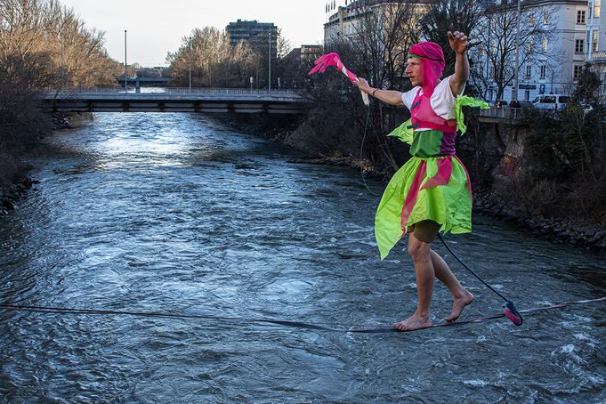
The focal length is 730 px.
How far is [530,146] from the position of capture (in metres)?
23.7

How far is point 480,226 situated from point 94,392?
46.1 ft

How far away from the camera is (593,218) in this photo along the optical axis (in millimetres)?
20374

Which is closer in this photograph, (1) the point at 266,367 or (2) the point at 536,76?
(1) the point at 266,367

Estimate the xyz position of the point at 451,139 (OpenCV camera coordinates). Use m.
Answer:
(1.04, -0.44, 5.17)

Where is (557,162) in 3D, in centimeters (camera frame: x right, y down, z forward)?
(782, -122, 2291)

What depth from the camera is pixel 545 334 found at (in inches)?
459

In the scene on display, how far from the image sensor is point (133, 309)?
40.9ft

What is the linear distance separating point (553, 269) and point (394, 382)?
25.5 ft

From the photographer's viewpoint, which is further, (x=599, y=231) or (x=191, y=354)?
(x=599, y=231)

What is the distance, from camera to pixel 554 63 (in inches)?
1905

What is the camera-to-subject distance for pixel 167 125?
60.2m

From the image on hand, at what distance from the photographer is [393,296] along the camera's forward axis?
13.4m

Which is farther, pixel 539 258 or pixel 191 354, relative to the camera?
pixel 539 258

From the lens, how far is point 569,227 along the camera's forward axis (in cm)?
2020

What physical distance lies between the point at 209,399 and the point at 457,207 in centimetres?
531

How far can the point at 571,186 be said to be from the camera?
863 inches

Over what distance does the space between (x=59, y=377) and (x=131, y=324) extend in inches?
90.1

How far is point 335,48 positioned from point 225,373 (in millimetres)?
30833

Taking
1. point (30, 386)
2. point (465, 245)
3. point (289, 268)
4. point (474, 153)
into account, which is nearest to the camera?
point (30, 386)

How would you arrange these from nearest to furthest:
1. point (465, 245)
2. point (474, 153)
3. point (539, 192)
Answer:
point (465, 245)
point (539, 192)
point (474, 153)

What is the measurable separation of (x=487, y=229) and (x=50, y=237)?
1175 centimetres

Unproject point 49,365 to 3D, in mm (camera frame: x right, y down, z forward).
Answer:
(-3586, 2309, 10198)
